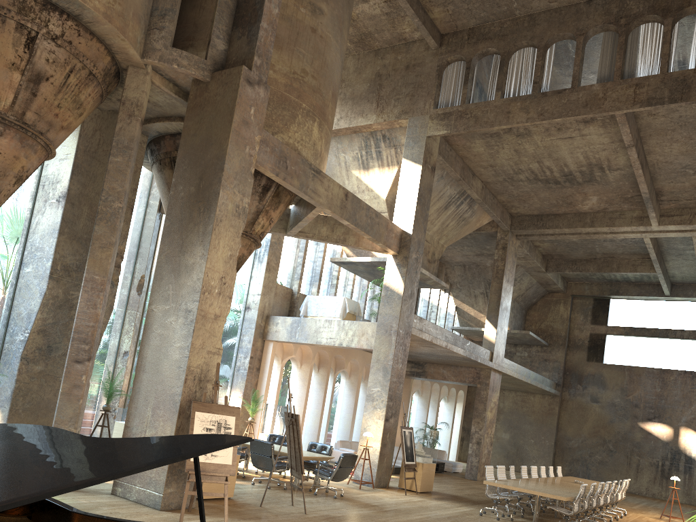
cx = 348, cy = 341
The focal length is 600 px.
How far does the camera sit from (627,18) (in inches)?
505

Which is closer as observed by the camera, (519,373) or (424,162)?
(424,162)

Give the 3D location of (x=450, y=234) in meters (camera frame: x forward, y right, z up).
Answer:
(20.50, 3.53, 3.67)

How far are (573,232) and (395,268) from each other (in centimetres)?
869

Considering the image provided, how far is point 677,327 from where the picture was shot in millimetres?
51767

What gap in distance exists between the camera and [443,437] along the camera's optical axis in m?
28.5

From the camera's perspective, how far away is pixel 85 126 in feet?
34.6

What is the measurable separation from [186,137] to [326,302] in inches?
329

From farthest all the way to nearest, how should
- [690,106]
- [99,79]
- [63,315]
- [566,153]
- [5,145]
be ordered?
1. [566,153]
2. [690,106]
3. [63,315]
4. [99,79]
5. [5,145]

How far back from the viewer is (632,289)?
89.4 ft

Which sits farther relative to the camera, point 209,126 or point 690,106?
point 690,106

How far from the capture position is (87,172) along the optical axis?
1063 centimetres

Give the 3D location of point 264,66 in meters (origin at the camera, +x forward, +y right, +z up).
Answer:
(9.15, -1.28, 4.22)

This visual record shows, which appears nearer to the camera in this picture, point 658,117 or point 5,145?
point 5,145

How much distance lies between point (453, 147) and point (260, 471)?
10.2 meters

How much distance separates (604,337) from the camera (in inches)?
1095

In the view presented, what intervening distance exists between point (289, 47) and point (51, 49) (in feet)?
15.2

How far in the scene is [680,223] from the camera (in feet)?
59.9

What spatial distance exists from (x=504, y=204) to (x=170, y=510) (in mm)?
15903

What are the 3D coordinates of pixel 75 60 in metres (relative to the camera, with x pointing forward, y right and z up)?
(8.32, -3.80, 3.91)

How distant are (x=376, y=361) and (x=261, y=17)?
8.05m

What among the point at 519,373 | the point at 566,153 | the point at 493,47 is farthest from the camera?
the point at 519,373

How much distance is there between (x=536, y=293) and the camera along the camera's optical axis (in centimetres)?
2857
